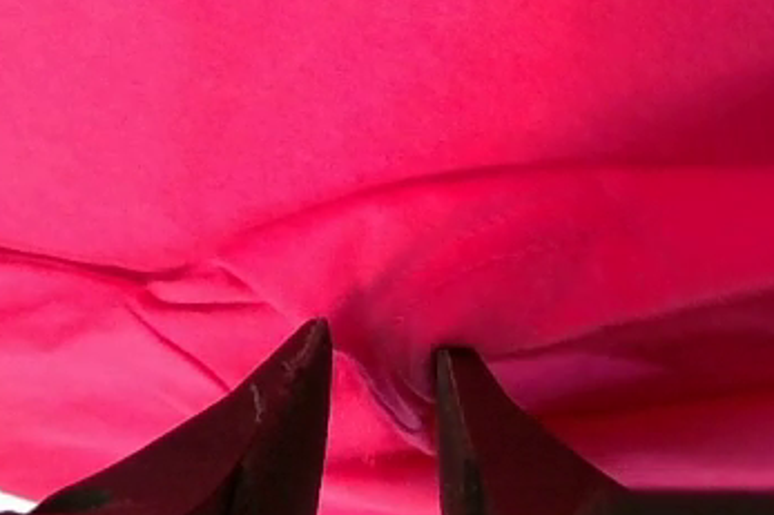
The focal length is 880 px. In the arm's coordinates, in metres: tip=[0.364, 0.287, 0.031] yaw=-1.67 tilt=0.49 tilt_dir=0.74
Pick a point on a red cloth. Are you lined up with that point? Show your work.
Red cloth: pixel (641, 47)
Going straight down, the gripper lands at: (389, 328)
Error right in the image ~ 0.034 m
Error up in the image ~ 0.052 m
Image right, in the arm's axes = (cos(yaw), sin(yaw)) = (cos(-1.67), sin(-1.67)) = (-0.099, -0.995)
Image up, in the arm's axes = (-sin(yaw), cos(yaw)) = (0.995, -0.099)
Move = error right * image right + error up * image up = 0.034 * (-0.099, -0.995) + 0.052 * (0.995, -0.099) = (0.048, -0.039) m
Goal = tip + move = (0.364, 0.287) + (0.048, -0.039) = (0.412, 0.248) m
Length of the move = sqrt(0.048**2 + (-0.039)**2) = 0.062 m
Lined up (within 0.02 m)? 0.062 >= 0.02, so no
